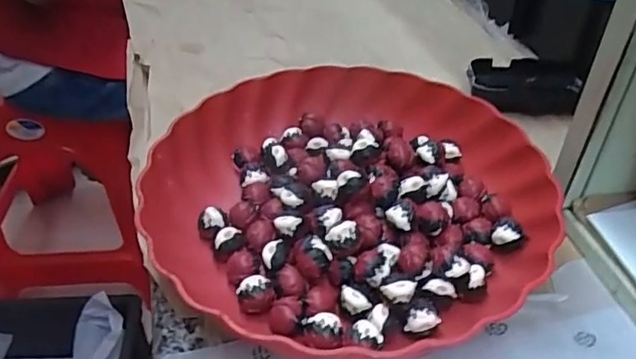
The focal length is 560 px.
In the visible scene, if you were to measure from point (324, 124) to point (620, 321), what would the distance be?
9.04 inches

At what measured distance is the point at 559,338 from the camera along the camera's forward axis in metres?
0.304

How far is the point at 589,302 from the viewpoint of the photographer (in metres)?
0.320

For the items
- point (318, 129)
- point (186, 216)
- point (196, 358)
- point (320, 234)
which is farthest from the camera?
point (318, 129)

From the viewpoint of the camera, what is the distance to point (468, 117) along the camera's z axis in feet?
1.280

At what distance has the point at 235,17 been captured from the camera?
1.991 feet

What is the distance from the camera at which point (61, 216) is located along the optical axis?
140.7cm

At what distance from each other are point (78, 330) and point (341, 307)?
0.854m

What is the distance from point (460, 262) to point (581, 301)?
0.267ft

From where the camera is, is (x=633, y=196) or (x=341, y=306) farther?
(x=633, y=196)

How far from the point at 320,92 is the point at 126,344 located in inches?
29.12

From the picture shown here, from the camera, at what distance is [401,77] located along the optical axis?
16.51 inches

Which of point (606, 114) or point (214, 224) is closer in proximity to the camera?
point (606, 114)

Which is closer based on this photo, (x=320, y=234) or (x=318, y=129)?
(x=320, y=234)

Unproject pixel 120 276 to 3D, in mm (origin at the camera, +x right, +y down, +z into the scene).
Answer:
(-391, 191, 1104)

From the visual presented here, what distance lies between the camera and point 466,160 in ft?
1.309

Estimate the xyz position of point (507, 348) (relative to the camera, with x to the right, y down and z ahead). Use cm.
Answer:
(10.2, 9.1, 30.0)

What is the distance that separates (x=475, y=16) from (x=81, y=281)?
910 mm

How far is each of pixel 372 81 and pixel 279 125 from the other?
79 millimetres

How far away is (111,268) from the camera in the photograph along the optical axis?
1.091 metres

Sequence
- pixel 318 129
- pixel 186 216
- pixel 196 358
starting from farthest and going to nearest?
pixel 318 129 > pixel 186 216 > pixel 196 358

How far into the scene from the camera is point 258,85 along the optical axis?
407 millimetres

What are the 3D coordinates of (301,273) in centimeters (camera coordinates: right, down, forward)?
(-0.9, 5.3, 31.3)
